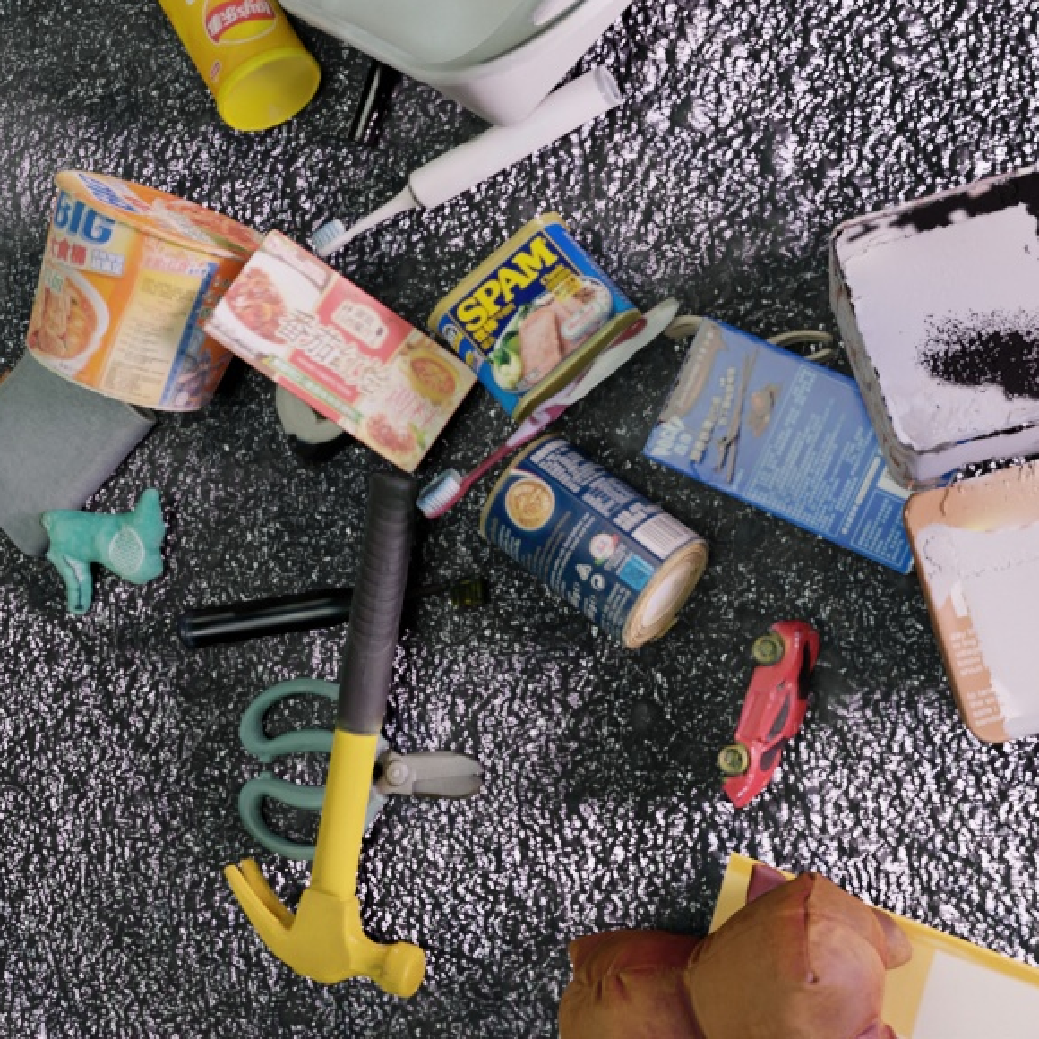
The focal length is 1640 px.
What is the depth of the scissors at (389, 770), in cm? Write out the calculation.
Edges: (243, 785), (481, 784)
True span parallel to the image plane ≈ 14.5 cm
Span in the image = √((481 − 243)² + (785 − 784)²) = 238 px
Depth = focal length × true span ÷ span in the image = 1640 × 14.5 ÷ 238 = 99.9 cm
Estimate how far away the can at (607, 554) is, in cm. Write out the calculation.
Edges: (502, 472), (682, 605)
True span parallel to the image plane ≈ 12.7 cm
Span in the image = √((682 − 502)² + (605 − 472)²) = 224 px
Depth = focal length × true span ÷ span in the image = 1640 × 12.7 ÷ 224 = 93.0 cm
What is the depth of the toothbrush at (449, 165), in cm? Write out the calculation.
Edges: (313, 251), (615, 82)
True span parallel to the image plane ≈ 21.6 cm
Span in the image = √((615 − 313)² + (251 − 82)²) = 346 px
Depth = focal length × true span ÷ span in the image = 1640 × 21.6 ÷ 346 = 102.4 cm
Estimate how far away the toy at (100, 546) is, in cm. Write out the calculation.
Edges: (46, 556), (166, 529)
True span parallel to the image plane ≈ 8.2 cm
Span in the image = √((166 − 46)² + (556 − 529)²) = 123 px
Depth = focal length × true span ÷ span in the image = 1640 × 8.2 ÷ 123 = 109.3 cm
